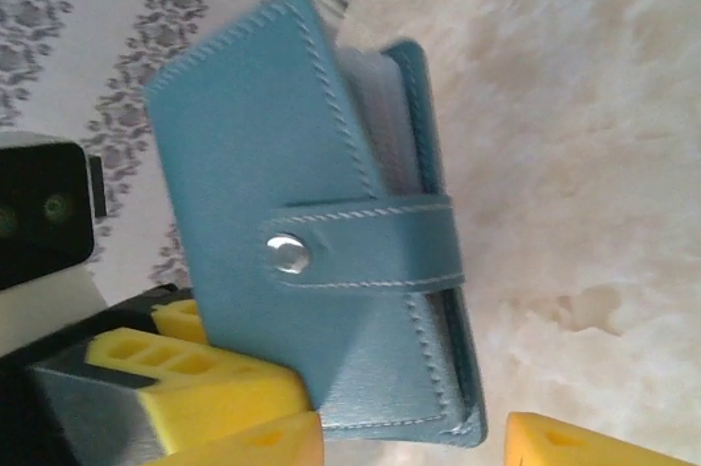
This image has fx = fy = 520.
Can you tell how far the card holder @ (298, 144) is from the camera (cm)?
About 11.5 cm.
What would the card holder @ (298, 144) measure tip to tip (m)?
About 0.106 m.
